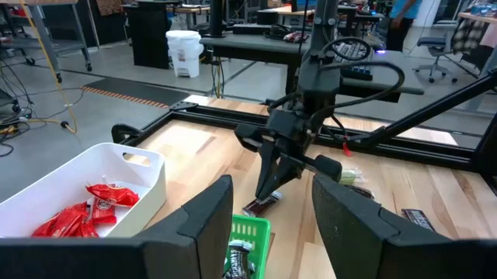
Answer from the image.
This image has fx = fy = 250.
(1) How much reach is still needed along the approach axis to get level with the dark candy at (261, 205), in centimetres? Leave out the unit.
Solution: 26.5
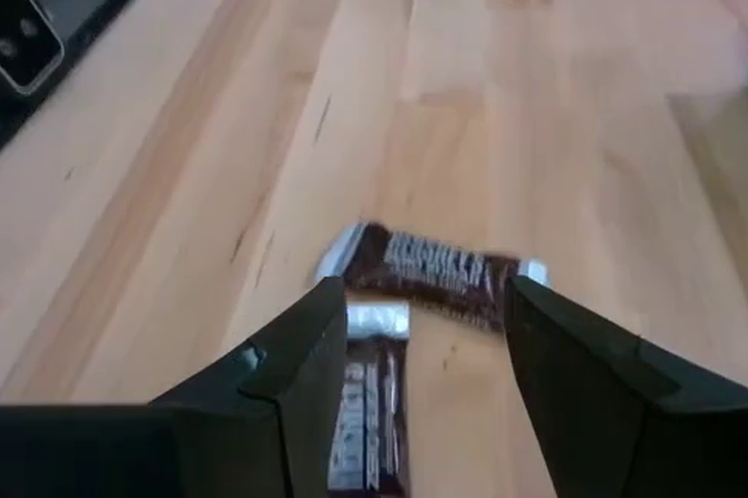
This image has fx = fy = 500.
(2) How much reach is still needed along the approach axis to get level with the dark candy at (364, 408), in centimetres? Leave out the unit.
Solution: 2.2
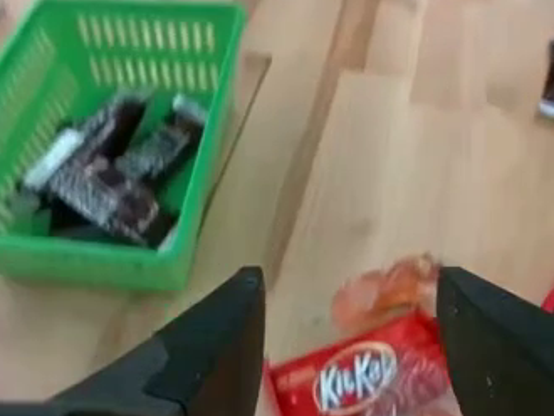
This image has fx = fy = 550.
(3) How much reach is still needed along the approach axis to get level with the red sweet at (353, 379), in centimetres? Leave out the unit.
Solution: 7.6
